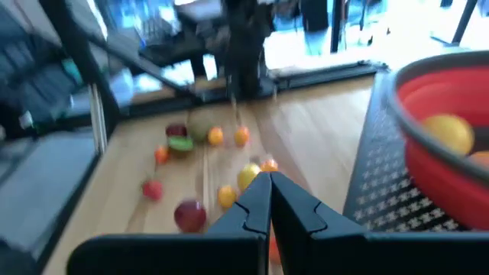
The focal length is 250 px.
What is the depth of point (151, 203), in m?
0.420
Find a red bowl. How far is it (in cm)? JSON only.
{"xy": [440, 85], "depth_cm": 24.9}
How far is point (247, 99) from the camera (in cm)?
64.3
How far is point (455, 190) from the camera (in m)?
0.154
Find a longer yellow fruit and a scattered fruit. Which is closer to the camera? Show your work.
Longer yellow fruit: pixel (250, 170), depth ≈ 39.7 cm
Scattered fruit: pixel (189, 215), depth ≈ 34.5 cm
Comparison: 34.5 < 39.7
Closer: scattered fruit
